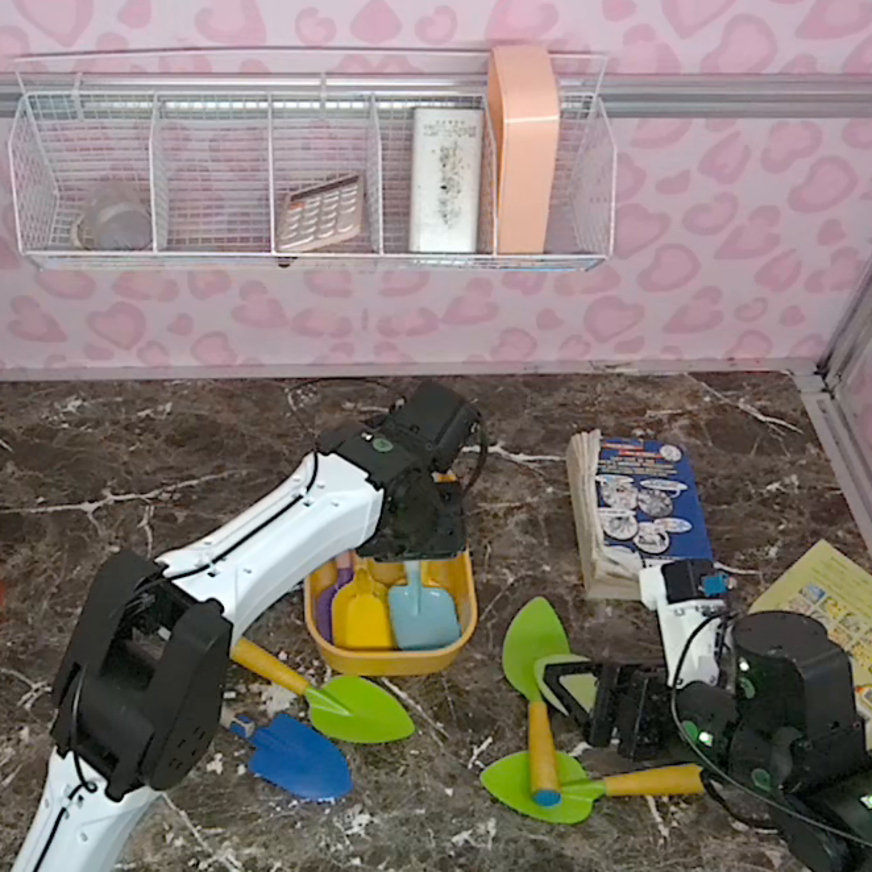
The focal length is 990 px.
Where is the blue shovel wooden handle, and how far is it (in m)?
(291, 752), 0.918 m
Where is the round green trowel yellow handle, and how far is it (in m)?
(511, 777), 0.894 m
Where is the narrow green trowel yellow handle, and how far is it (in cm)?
(538, 634), 98.5 cm
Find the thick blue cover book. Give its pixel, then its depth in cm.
(638, 503), 107.3 cm
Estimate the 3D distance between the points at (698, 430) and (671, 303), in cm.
16.0
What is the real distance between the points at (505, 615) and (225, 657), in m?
0.497
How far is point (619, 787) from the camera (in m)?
0.895
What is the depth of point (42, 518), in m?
1.103
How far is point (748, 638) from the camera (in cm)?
63.3
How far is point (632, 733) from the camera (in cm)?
69.8
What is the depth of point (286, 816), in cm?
88.4
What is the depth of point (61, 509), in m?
1.109
